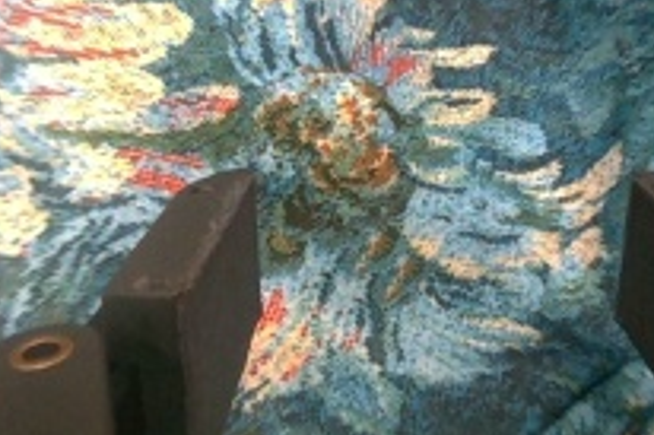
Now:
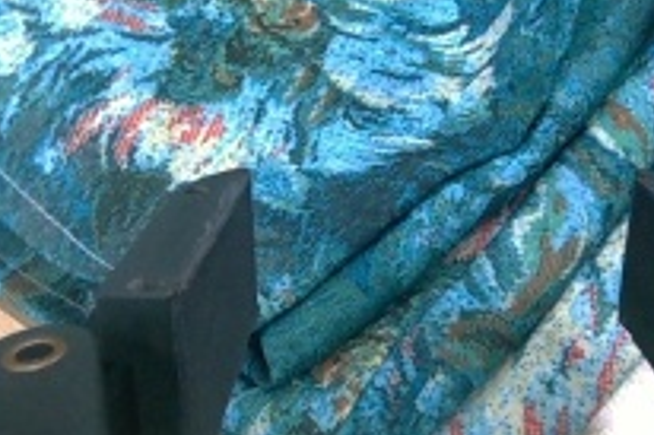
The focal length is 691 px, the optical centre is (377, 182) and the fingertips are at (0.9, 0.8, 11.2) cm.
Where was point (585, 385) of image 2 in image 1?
out of view
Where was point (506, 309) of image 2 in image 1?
out of view
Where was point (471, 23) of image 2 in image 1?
[563, 161]
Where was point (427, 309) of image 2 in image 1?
out of view
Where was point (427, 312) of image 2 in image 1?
out of view
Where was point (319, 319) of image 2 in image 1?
out of view
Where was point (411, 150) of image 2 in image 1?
[517, 348]
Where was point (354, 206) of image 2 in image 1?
out of view
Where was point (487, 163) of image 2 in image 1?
[616, 374]
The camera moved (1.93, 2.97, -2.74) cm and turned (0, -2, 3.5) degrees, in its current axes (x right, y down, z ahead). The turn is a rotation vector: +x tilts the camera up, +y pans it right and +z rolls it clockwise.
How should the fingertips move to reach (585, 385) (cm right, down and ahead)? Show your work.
In image 1: out of view, so can't triangulate
Depth by eye ≈ 11.1 cm
Right of the camera = (x − centre x) × depth ÷ focal length = (585 − 377) × 11.1 ÷ 691 = 3.3 cm
Down from the camera = (y − centre y) × depth ÷ focal length = (385 − 182) × 11.1 ÷ 691 = 3.3 cm
From the fingertips = (right, down, depth) − fingertips = (3.3, 3.3, 11.1) − (0.9, 0.8, 11.2) = (2.4, 2.5, -0.1) cm
Between the fingers? no
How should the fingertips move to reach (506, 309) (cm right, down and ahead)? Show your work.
In image 1: out of view, so can't triangulate
Depth by eye ≈ 11.3 cm
Right of the camera = (x − centre x) × depth ÷ focal length = (506 − 377) × 11.3 ÷ 691 = 2.1 cm
Down from the camera = (y − centre y) × depth ÷ focal length = (309 − 182) × 11.3 ÷ 691 = 2.1 cm
From the fingertips = (right, down, depth) − fingertips = (2.1, 2.1, 11.3) − (0.9, 0.8, 11.2) = (1.2, 1.3, 0.1) cm
Between the fingers? maybe
